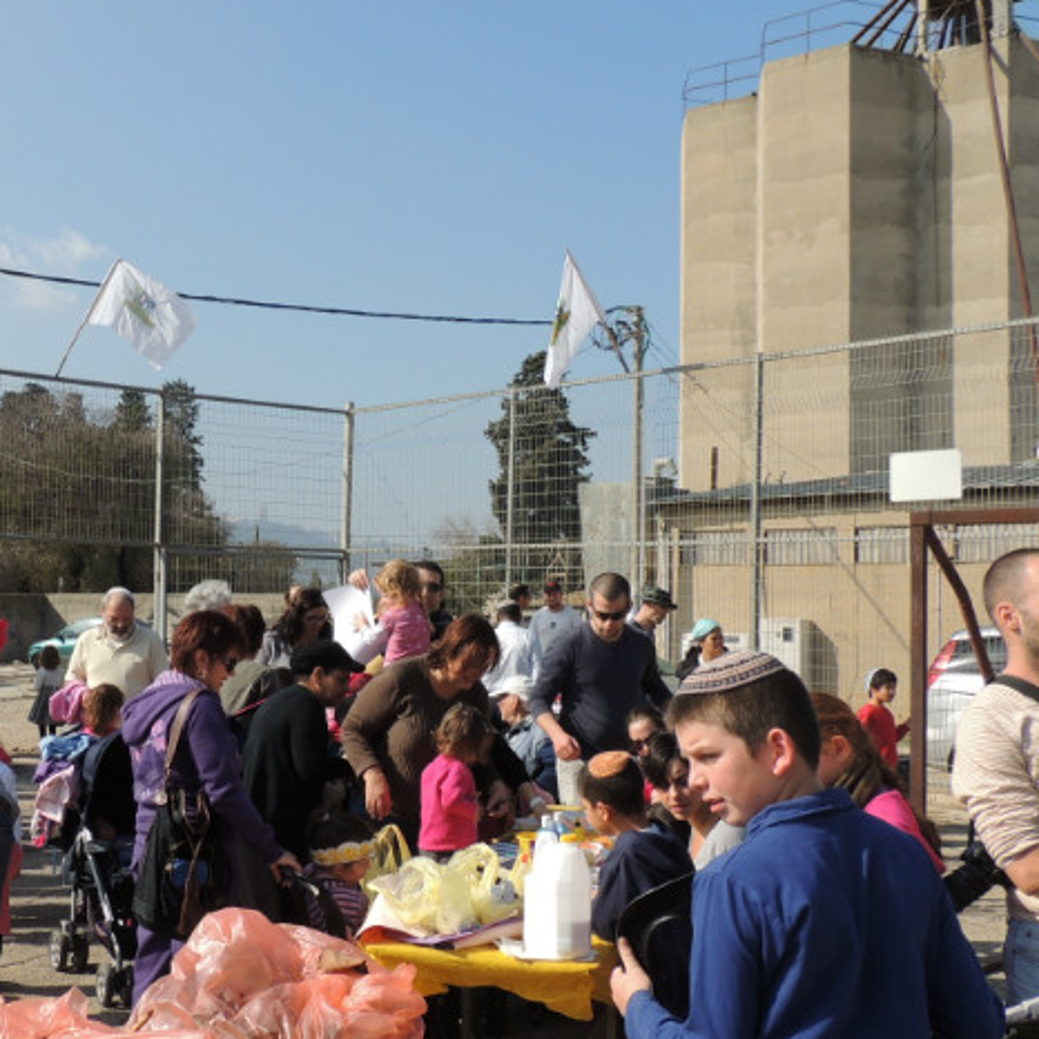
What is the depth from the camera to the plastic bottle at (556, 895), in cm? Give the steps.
Edge pixels: (549, 832), (549, 960)
Physical size across the view ≈ 37.9 cm
Size in pixels = 960 − 832 = 128 px
Focal length ≈ 1350 px
Depth = focal length × physical size ÷ size in pixels = 1350 × 37.9 ÷ 128 = 399.7 cm
